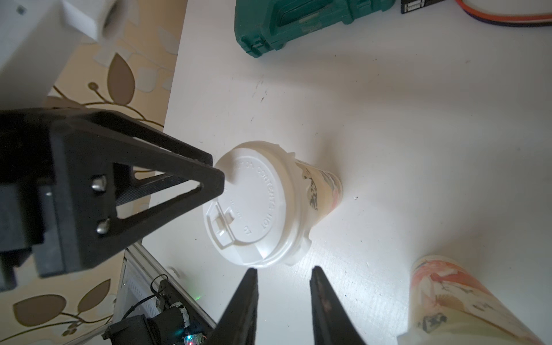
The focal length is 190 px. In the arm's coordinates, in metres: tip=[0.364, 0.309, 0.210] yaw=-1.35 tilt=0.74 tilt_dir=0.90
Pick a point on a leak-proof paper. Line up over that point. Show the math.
Leak-proof paper: pixel (299, 250)
Going straight down, the gripper lands at: (353, 221)
Gap right in the picture ≈ -0.012 m
Gap up in the picture ≈ -0.002 m
Picture right, in the arm's axes = (cos(yaw), sin(yaw)) = (cos(-1.35), sin(-1.35)) = (0.219, -0.976)
Picture up, in the arm's axes = (-sin(yaw), cos(yaw)) = (0.976, 0.219)
Move = gap right × picture right + gap up × picture up = -0.012 × (0.219, -0.976) + (-0.002) × (0.976, 0.219) = (-0.005, 0.011) m
Target = tip + move = (0.364, 0.309) + (-0.005, 0.011) = (0.359, 0.320) m
Length of the move = √((-0.005)² + 0.011²) = 0.012 m
Lined up before the move (within 0.02 m)? 0.012 < 0.02, so yes
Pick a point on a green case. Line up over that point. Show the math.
Green case: pixel (298, 21)
Going straight down, the gripper lands at: (353, 221)
Gap right in the picture ≈ -0.067 m
Gap up in the picture ≈ 0.274 m
Picture right, in the arm's axes = (cos(yaw), sin(yaw)) = (cos(-1.35), sin(-1.35)) = (0.219, -0.976)
Picture up, in the arm's axes = (-sin(yaw), cos(yaw)) = (0.976, 0.219)
Move = gap right × picture right + gap up × picture up = -0.067 × (0.219, -0.976) + 0.274 × (0.976, 0.219) = (0.253, 0.125) m
Target = tip + move = (0.364, 0.309) + (0.253, 0.125) = (0.617, 0.434) m
Length of the move = √(0.253² + 0.125²) = 0.282 m
Lined up before the move (within 0.02 m)? 0.282 ≥ 0.02, so no
